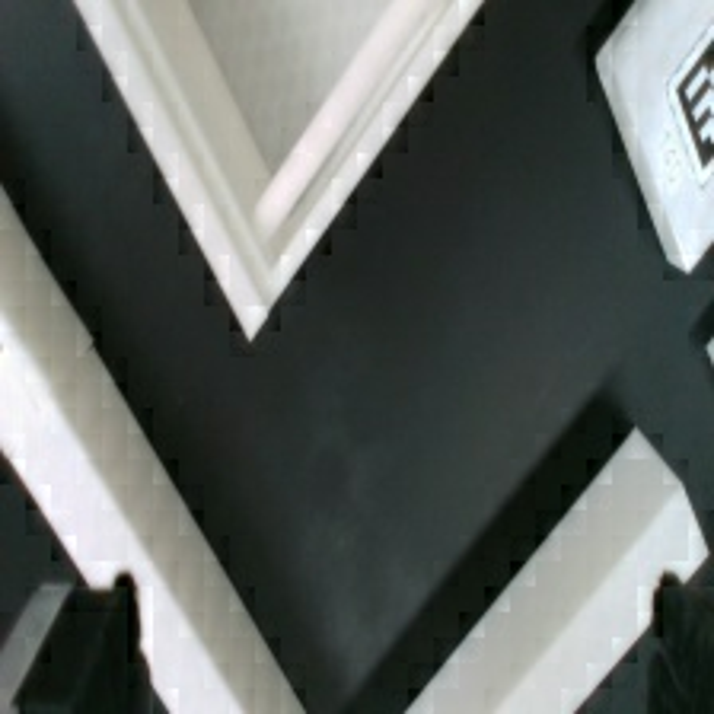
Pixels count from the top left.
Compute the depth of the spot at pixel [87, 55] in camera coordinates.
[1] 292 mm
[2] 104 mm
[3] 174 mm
[3]
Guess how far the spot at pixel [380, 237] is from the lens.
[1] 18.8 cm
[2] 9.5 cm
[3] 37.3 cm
[1]
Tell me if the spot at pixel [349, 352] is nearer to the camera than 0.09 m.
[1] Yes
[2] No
[2]
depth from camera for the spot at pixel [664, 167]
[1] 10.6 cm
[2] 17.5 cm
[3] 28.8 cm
[2]
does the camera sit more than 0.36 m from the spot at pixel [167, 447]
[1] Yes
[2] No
[2]
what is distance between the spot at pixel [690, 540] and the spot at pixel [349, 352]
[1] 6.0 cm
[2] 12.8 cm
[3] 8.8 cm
[2]
